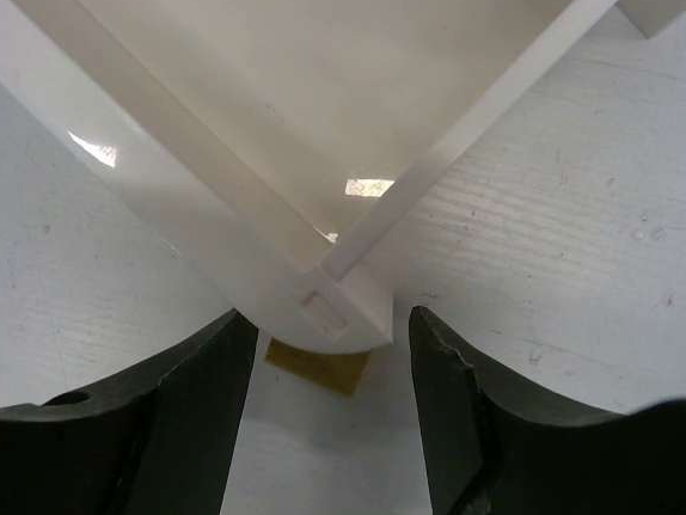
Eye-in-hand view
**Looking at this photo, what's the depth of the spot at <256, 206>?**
10.0 centimetres

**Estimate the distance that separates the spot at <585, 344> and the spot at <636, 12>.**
10.9 centimetres

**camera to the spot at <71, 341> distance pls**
17.3 centimetres

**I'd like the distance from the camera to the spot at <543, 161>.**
15.4 centimetres

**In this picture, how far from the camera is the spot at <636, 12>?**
14.8 centimetres

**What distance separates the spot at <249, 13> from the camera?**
16.2 centimetres

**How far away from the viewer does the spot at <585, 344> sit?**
15.4 centimetres

